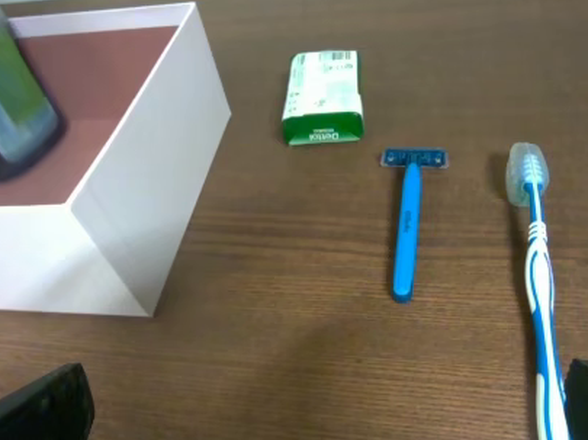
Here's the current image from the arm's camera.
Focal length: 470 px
Measured from the gripper's fingertips, the closer of the box @ (51, 241) and the blue razor @ (413, 159) is the box.
The box @ (51, 241), when compared with the blue-and-white toothbrush @ (529, 176) in the photo, sits on the left.
